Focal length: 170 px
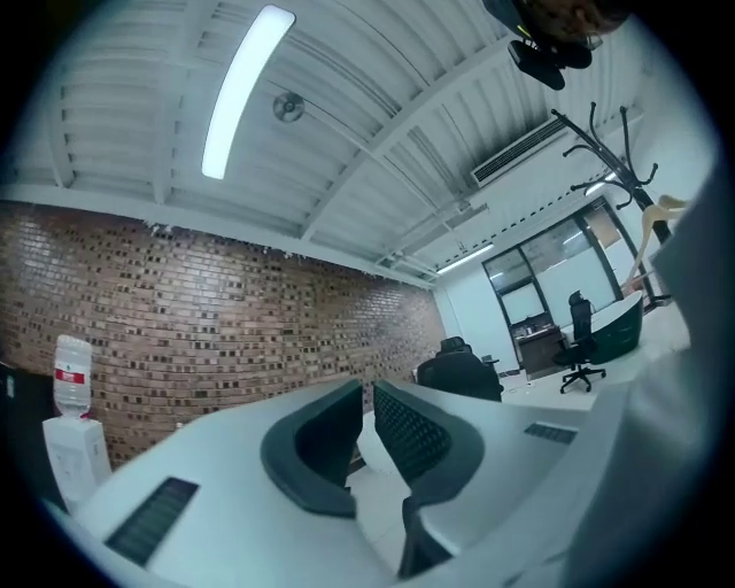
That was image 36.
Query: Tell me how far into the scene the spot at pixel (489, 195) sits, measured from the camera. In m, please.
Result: 2.68 m.
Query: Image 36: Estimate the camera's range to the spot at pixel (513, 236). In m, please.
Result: 4.95 m.
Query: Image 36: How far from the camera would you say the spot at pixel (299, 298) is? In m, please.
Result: 2.74 m.
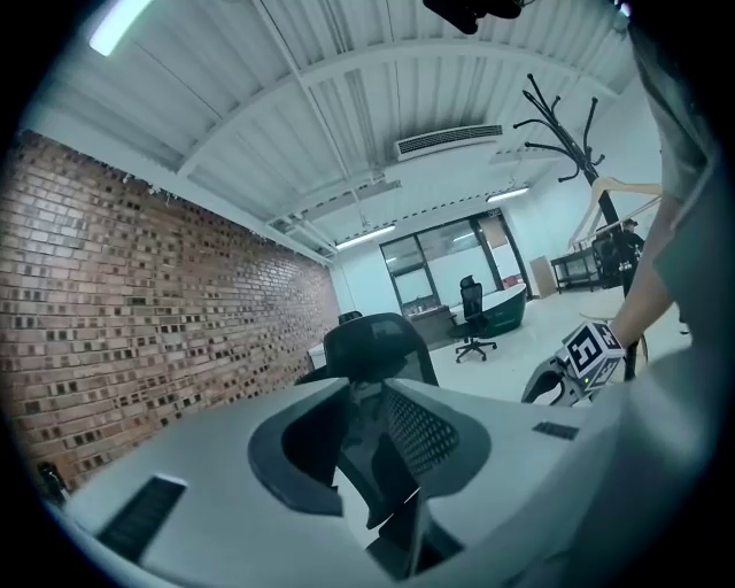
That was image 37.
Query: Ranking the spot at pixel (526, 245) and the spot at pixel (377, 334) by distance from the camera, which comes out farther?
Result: The spot at pixel (526, 245).
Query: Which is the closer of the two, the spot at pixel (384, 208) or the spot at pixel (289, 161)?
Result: The spot at pixel (289, 161).
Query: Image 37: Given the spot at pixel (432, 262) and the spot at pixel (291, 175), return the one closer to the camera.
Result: The spot at pixel (291, 175).
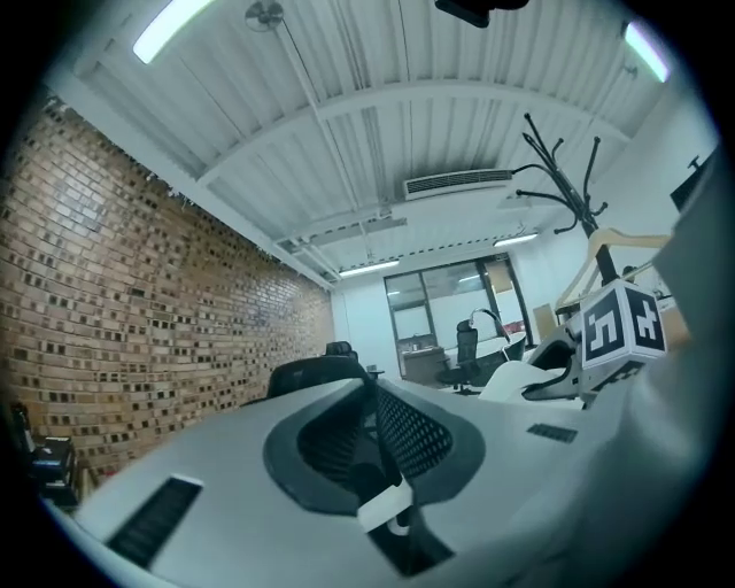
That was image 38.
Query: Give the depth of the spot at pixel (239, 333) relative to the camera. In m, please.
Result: 2.31 m.
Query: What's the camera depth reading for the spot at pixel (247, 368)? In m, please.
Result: 2.30 m.
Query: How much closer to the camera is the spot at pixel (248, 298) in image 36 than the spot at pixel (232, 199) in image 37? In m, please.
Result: 0.43 m.
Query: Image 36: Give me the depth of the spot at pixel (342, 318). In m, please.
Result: 3.19 m.
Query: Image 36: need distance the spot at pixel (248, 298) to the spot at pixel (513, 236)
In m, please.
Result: 7.44 m.
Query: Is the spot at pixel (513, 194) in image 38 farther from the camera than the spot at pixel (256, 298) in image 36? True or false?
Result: True.
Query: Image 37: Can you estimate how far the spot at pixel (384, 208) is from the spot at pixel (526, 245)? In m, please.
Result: 5.68 m.
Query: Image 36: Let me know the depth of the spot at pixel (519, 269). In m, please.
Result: 5.00 m.
